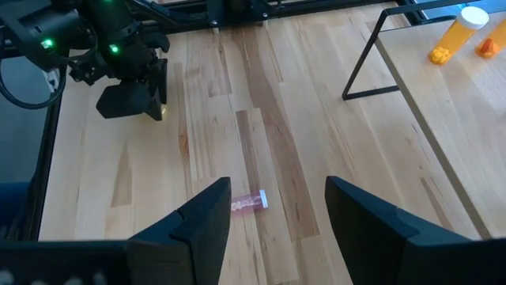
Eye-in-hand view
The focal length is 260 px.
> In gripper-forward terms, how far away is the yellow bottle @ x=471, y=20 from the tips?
Something like 8 in.
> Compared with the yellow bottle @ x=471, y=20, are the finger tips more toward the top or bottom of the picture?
The finger tips are closer to the bottom edge than the yellow bottle @ x=471, y=20.
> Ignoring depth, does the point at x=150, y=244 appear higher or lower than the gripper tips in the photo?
In the photo, the point at x=150, y=244 appears lower than the gripper tips.
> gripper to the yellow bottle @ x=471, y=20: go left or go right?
Confirmed: right.
